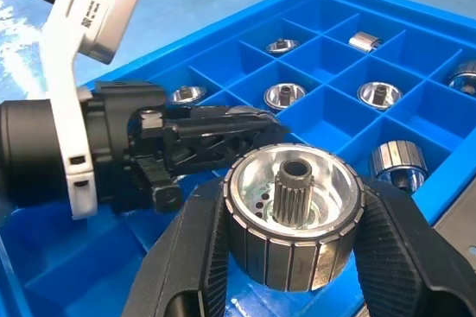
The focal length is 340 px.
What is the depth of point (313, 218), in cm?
8.4
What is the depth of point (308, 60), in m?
0.304
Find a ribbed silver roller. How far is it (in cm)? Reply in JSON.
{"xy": [294, 199], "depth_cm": 8.0}
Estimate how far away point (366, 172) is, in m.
0.235
